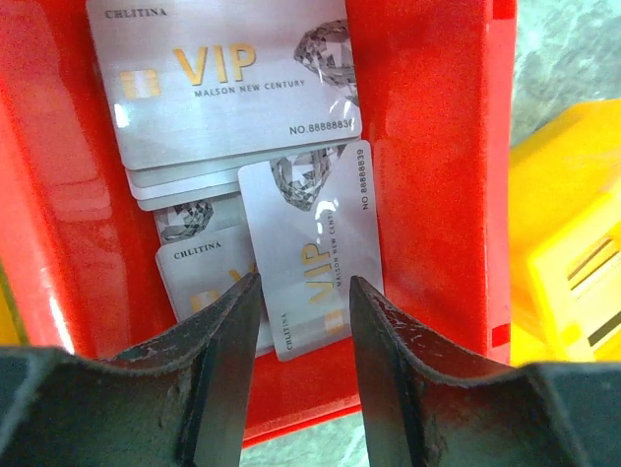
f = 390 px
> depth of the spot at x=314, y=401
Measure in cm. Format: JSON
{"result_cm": 15.1}
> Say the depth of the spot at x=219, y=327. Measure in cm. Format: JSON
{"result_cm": 9.2}
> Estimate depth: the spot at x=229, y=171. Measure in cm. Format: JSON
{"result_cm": 13.6}
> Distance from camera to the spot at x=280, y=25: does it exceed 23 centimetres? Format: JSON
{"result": false}
